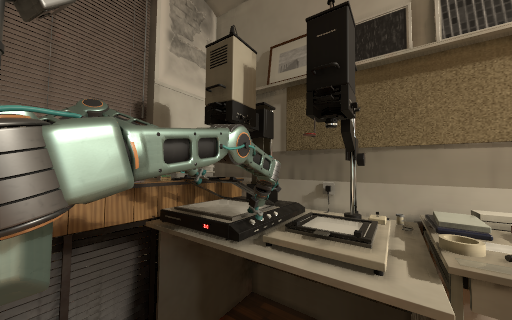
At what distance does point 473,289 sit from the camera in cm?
50.6

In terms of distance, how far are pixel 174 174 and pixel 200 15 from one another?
1517 millimetres

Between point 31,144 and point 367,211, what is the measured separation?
4.760 ft

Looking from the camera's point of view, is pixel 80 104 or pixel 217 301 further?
pixel 217 301

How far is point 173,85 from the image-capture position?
1698mm

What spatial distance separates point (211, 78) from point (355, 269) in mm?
1018

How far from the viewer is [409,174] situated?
1.164 metres

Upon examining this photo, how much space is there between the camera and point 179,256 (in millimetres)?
1155

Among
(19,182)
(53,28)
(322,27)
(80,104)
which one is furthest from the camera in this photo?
(53,28)

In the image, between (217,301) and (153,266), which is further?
(217,301)

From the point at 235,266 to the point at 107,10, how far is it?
2.009m

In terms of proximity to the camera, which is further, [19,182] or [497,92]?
[497,92]

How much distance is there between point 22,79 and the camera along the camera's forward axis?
105.6 cm

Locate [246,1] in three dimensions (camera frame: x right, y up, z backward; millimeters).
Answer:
(-88, 1476, -1905)

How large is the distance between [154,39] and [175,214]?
1.398 metres

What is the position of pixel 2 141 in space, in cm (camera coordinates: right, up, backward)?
(-20.9, 1.5, -16.8)

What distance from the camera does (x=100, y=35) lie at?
1349 mm

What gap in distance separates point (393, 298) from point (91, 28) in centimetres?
197.2

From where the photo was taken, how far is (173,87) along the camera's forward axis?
169.9 cm

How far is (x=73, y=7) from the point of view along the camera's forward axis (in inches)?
48.54

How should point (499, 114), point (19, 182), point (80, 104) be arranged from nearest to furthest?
point (19, 182) < point (80, 104) < point (499, 114)

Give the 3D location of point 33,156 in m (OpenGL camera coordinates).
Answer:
(-0.201, 0.003, -0.185)

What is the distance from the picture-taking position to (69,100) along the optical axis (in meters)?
1.214
